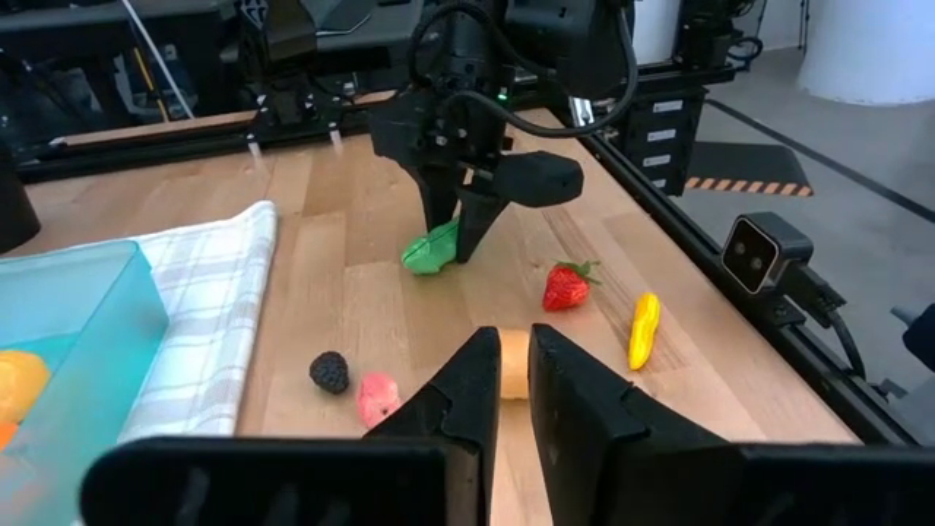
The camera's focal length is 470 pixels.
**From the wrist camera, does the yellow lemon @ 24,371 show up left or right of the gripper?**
My answer: left.

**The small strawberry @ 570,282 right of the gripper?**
Yes

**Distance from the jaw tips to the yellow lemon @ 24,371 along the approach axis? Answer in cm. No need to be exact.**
Roughly 15 cm ahead of the tips.

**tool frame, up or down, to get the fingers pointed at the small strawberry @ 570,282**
It's down in the gripper's frame.

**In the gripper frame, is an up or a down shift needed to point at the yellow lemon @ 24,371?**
It's down.

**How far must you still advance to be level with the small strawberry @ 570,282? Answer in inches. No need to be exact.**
8 in.

